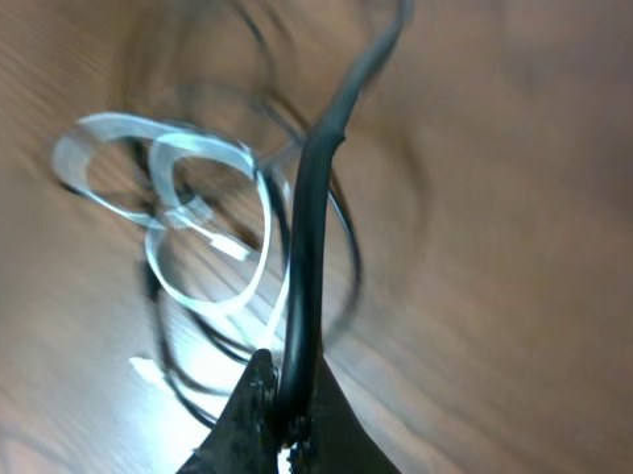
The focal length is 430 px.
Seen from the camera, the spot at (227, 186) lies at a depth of 31 centimetres.
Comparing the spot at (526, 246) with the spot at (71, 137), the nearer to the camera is the spot at (526, 246).
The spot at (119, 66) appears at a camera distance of 33 centimetres.
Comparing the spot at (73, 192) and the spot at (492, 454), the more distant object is the spot at (73, 192).
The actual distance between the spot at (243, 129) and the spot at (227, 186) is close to 4 centimetres.
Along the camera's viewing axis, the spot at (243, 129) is 31 centimetres out.
